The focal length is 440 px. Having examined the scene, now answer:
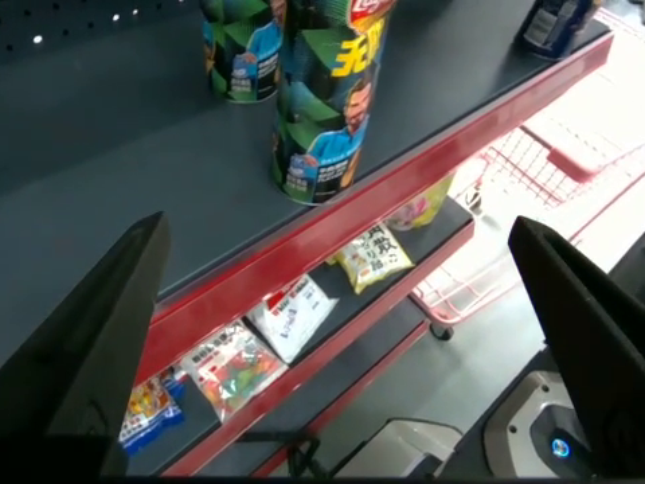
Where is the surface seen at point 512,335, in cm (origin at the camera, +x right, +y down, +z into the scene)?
(61.5, 30.6, 143.7)

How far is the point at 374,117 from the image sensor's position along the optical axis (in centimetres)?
40.7

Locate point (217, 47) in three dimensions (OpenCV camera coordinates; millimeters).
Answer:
(-88, -161, 364)

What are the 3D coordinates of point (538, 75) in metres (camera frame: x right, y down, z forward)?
(0.236, -0.182, 0.491)

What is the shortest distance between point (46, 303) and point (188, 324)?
0.284 feet

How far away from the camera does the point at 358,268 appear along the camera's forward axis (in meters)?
0.78

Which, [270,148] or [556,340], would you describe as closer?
[556,340]

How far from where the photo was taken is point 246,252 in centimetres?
30.6

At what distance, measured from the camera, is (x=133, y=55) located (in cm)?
41.6

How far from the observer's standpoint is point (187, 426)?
60.2cm

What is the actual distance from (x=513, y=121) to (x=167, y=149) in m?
0.36

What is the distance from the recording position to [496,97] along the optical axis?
457mm

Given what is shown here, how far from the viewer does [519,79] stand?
0.48 meters

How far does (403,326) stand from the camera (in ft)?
4.07

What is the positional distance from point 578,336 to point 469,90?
0.41m

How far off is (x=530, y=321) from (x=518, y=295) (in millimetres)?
96

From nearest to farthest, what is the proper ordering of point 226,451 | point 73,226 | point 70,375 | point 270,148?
point 70,375, point 73,226, point 270,148, point 226,451

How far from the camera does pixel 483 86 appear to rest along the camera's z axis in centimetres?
46.2

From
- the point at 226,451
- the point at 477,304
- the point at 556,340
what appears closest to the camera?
the point at 556,340

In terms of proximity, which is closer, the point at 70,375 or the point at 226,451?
the point at 70,375

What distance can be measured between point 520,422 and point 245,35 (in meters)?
0.42

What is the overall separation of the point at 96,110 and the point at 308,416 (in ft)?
2.82

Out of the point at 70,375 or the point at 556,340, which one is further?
the point at 556,340
